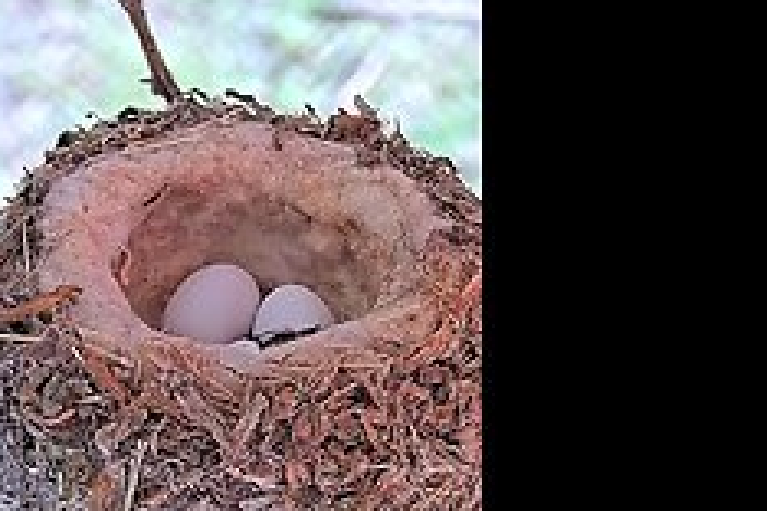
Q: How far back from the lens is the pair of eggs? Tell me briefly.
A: Its depth is about 342 millimetres.
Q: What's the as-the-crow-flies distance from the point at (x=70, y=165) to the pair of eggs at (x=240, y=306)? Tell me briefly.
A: 26 millimetres
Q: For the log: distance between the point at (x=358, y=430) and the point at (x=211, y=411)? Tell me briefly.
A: Best guess: 16 millimetres.
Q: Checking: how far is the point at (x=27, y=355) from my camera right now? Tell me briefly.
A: The depth is 305 millimetres.
